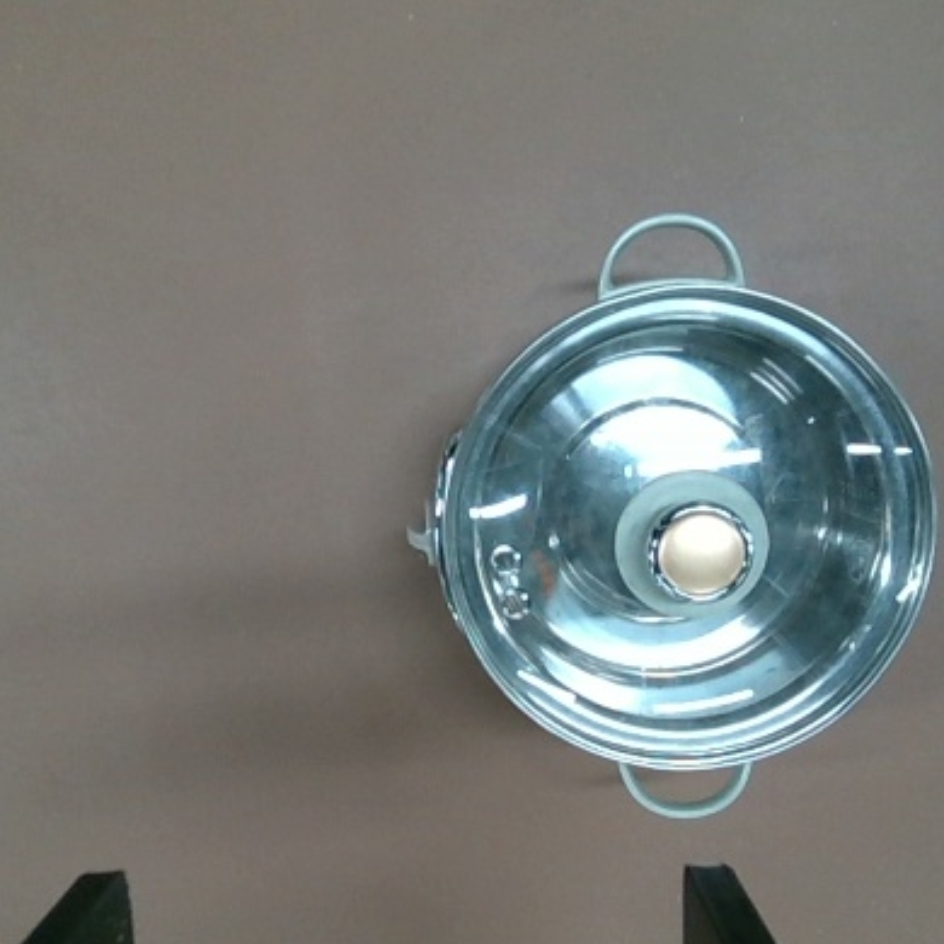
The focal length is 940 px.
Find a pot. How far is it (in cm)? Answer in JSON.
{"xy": [676, 533], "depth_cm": 40.8}
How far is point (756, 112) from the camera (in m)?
0.55
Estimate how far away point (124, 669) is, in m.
0.63
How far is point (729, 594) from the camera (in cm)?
41.1
